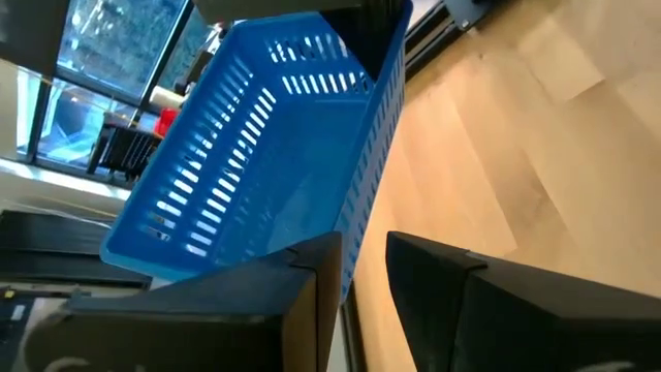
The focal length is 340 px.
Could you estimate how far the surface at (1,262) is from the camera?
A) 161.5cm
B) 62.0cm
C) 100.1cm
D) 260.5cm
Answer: D
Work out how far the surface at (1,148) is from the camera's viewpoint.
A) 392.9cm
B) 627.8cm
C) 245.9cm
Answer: C
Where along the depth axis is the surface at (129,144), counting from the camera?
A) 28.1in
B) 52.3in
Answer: B
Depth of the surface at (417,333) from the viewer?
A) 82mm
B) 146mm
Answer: A
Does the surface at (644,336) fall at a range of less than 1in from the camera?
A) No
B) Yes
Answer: A
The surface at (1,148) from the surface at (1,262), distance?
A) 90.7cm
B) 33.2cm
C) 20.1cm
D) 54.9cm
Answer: A
